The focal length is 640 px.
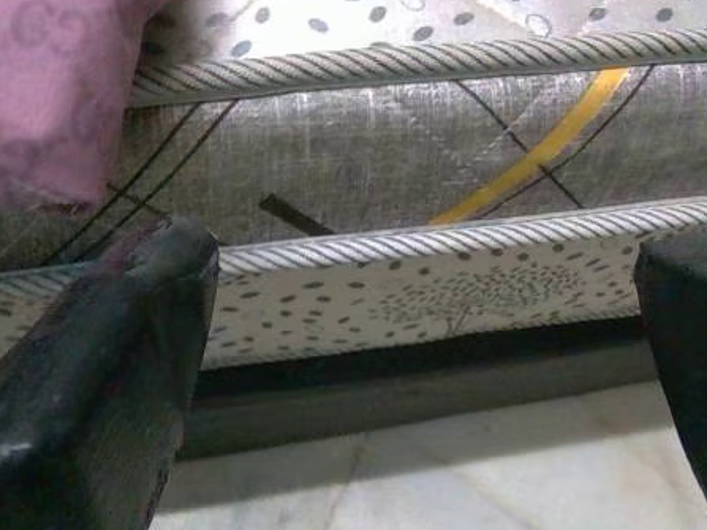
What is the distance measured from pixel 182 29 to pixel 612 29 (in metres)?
0.154

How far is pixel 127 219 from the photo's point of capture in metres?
0.217

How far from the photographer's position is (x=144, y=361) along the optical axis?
0.070 meters

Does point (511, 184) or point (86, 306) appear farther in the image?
point (511, 184)

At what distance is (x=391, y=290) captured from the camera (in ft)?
0.908

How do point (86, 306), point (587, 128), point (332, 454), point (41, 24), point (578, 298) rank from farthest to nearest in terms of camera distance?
point (332, 454)
point (578, 298)
point (587, 128)
point (41, 24)
point (86, 306)

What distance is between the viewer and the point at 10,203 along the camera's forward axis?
0.154 metres

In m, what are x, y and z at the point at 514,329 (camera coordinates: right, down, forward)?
(0.096, 0.038, 0.383)

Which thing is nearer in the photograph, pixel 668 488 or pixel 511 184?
pixel 511 184

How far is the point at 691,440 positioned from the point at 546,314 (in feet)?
0.861

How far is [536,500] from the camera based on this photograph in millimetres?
570

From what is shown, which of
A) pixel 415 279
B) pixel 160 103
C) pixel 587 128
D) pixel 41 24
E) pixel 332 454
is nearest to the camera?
pixel 41 24

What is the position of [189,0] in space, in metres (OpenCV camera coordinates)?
(-0.056, -0.090, 0.217)

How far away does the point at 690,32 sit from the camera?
225 mm

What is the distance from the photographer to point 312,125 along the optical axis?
8.28 inches

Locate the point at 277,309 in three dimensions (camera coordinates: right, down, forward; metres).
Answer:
(-0.032, 0.018, 0.275)

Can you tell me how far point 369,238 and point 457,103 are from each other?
61mm

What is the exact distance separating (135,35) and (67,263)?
0.091 metres

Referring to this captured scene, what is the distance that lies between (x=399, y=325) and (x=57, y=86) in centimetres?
20.4

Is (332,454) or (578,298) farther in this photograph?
(332,454)

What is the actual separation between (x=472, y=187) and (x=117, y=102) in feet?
0.416

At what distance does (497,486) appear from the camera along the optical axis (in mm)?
573

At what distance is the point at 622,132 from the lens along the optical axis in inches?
9.20
